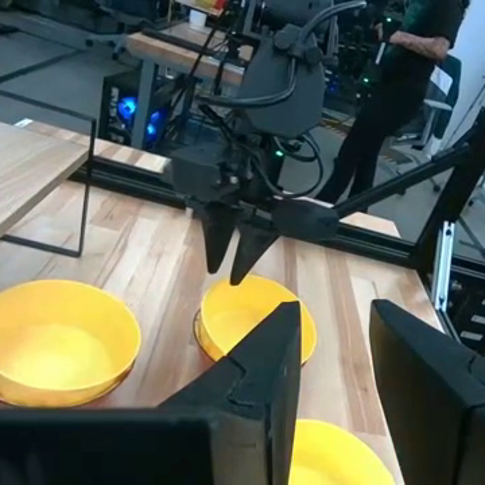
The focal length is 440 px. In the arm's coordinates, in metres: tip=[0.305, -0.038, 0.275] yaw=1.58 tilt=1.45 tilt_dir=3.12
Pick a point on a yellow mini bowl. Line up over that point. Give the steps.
Yellow mini bowl: pixel (333, 458)
Spot straight below the gripper: below the image
Error right in the image ≈ 0.078 m
Error up in the image ≈ 0.145 m
Image right, in the arm's axes = (cos(yaw), sin(yaw)) = (cos(1.58), sin(1.58)) = (-0.009, 1.000)
Image up, in the arm's axes = (-sin(yaw), cos(yaw)) = (-1.000, -0.009)
Move = error right × image right + error up × image up = 0.078 × (-0.009, 1.000) + 0.145 × (-1.000, -0.009) = (-0.146, 0.077) m
Target = tip + move = (0.305, -0.038) + (-0.146, 0.077) = (0.159, 0.039) m
Distance to move = √((-0.146)² + 0.077²) = 0.165 m
Already lined up (within 0.02 m)? 0.165 ≥ 0.02, so no
